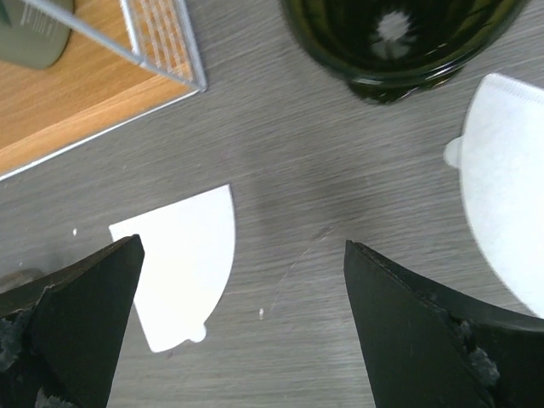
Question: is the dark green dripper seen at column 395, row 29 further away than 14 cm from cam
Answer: yes

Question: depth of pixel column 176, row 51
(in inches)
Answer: 10 in

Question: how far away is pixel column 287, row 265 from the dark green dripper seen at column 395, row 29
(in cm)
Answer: 17 cm

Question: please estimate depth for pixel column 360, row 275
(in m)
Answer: 0.13 m

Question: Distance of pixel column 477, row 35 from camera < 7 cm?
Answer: no

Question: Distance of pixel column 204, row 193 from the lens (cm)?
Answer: 28 cm

